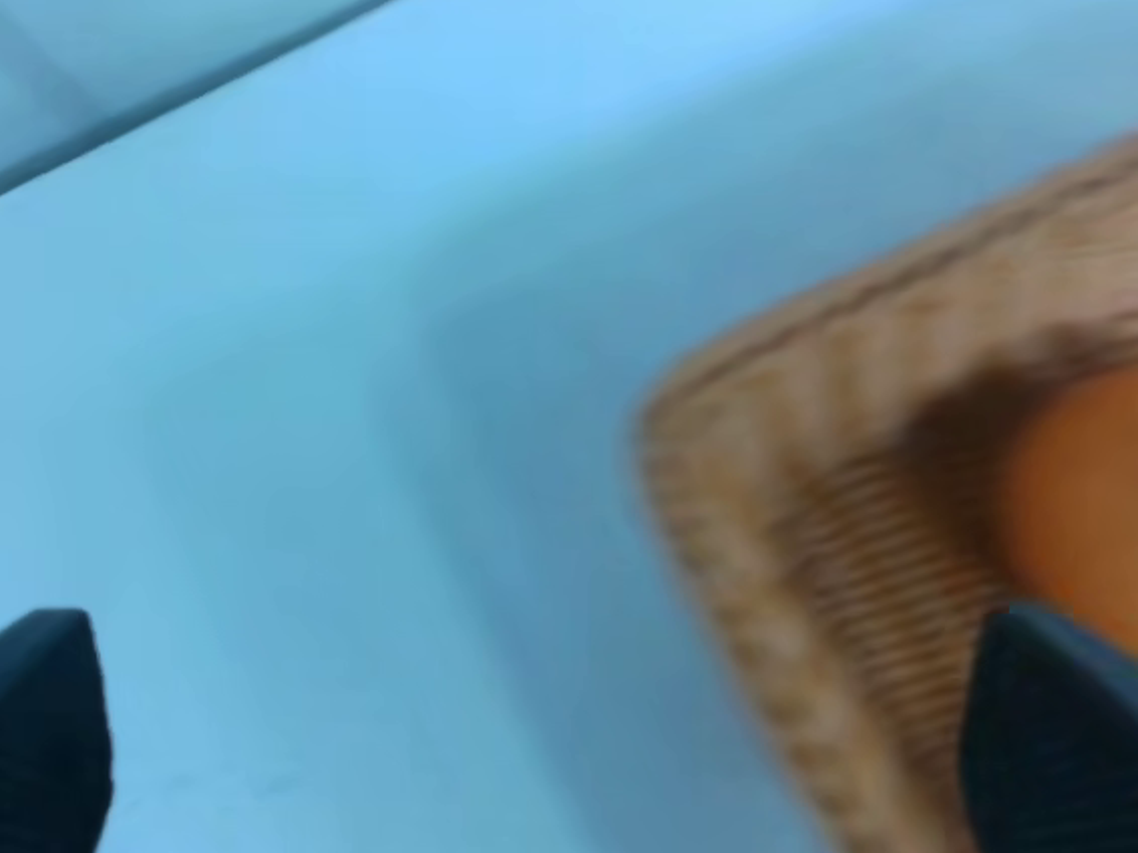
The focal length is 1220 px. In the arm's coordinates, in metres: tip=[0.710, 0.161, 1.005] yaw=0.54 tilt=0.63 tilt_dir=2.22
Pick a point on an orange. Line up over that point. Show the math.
Orange: pixel (1076, 512)
Spot straight below the gripper: (583, 681)
Error right in the image ~ 0.133 m
Error up in the image ~ 0.044 m
Image right, in the arm's axes = (cos(yaw), sin(yaw)) = (cos(0.54), sin(0.54)) = (0.858, 0.514)
Image up, in the arm's axes = (-sin(yaw), cos(yaw)) = (-0.514, 0.858)
Move = error right * image right + error up * image up = 0.133 * (0.858, 0.514) + 0.044 * (-0.514, 0.858) = (0.091, 0.106) m
Target = tip + move = (0.710, 0.161) + (0.091, 0.106) = (0.801, 0.267) m
Distance to move = sqrt(0.091**2 + 0.106**2) = 0.140 m
Already lined up (within 0.02 m)? 0.140 >= 0.02, so no
